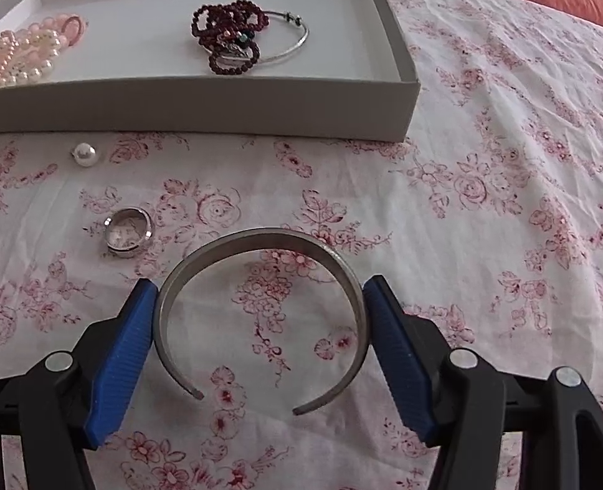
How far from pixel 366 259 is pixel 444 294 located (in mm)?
33

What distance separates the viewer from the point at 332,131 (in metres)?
0.17

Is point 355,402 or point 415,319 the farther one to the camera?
point 355,402

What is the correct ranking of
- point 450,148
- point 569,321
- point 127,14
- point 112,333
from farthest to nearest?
point 127,14, point 450,148, point 569,321, point 112,333

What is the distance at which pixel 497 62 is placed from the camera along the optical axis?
230 mm

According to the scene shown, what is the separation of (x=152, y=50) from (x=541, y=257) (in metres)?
0.25

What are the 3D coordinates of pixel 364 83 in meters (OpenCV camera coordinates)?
(0.027, -0.066, 0.148)

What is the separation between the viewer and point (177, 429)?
0.357 feet

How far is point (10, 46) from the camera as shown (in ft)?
0.63

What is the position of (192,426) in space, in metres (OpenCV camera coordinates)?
(-0.033, 0.059, 0.110)

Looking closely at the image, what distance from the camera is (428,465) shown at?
10.6 cm

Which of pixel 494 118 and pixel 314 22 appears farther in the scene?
pixel 314 22

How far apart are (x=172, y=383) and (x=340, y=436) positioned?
2.23 inches

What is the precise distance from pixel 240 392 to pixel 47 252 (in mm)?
99

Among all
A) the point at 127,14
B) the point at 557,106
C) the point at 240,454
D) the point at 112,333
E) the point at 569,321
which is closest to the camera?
the point at 112,333

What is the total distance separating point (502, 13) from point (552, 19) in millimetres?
91

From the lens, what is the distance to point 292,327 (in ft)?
0.43

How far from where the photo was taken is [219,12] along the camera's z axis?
212 mm

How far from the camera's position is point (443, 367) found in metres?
0.07

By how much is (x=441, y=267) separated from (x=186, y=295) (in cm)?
9.7

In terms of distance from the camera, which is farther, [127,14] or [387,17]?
[127,14]

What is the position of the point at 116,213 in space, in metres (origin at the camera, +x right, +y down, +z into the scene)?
(-0.076, -0.011, 0.145)

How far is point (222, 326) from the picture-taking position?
129mm
